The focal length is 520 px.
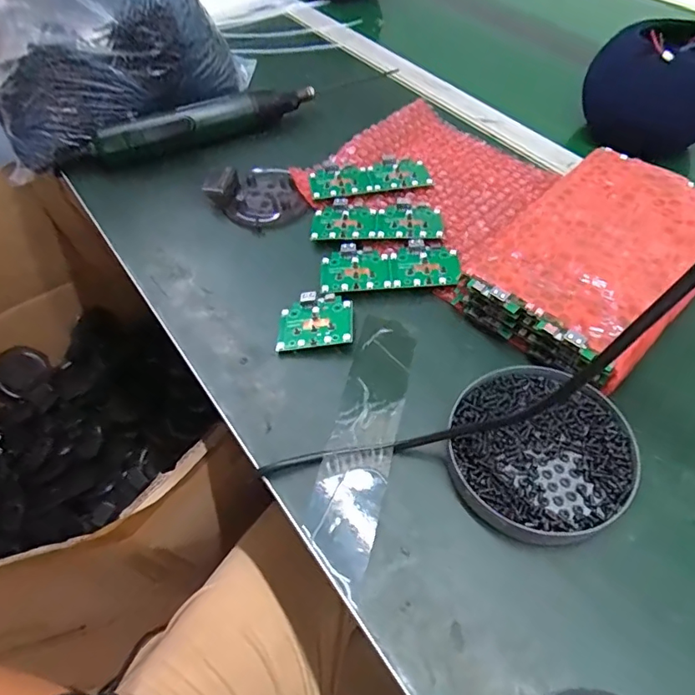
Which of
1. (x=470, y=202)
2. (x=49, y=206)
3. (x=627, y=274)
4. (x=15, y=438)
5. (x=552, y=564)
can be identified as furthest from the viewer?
(x=15, y=438)

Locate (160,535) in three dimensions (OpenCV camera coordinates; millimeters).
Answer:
(-178, 180, 493)

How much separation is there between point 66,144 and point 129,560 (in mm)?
423

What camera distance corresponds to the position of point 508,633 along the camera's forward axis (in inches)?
11.11

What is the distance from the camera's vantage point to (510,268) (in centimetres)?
38.0

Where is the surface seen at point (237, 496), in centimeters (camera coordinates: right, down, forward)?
(-11.7, 15.9, 55.0)

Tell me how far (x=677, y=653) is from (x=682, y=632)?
0.012 m

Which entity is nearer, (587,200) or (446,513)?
(446,513)

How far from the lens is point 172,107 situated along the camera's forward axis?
55.5 centimetres

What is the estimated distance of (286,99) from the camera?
575 millimetres

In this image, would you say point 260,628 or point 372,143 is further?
point 372,143

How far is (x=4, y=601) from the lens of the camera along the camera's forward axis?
0.475 meters

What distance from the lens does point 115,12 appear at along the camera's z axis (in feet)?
1.619

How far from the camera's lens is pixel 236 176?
50.9 centimetres

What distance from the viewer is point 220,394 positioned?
376 mm

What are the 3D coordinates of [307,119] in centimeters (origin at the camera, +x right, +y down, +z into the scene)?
(-4.5, -25.9, 58.6)

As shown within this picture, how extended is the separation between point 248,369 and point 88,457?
2.356ft

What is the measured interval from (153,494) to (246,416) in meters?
0.143

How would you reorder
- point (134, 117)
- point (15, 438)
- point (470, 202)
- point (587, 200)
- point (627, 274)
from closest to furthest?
point (627, 274)
point (587, 200)
point (470, 202)
point (134, 117)
point (15, 438)

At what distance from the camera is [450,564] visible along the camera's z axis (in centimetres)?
30.4

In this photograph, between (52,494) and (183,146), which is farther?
(52,494)

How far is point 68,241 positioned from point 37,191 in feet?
0.432

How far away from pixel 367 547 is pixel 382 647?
0.176ft
